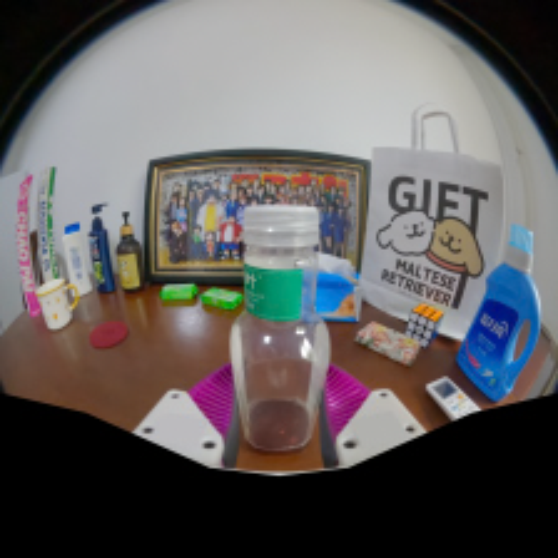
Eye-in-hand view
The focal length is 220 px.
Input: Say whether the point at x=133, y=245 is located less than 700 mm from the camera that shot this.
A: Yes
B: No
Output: A
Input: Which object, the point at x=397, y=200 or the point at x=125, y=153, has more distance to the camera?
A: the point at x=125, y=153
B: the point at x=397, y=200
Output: A
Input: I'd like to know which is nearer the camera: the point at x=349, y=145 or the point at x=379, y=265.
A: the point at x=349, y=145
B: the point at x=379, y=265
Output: B
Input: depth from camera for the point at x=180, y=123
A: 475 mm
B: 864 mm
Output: A
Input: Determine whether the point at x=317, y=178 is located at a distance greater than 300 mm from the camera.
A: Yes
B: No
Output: A
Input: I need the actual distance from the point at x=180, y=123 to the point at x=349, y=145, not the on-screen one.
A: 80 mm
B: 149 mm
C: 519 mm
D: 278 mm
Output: C
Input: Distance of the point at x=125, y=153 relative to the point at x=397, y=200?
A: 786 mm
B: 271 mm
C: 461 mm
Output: A
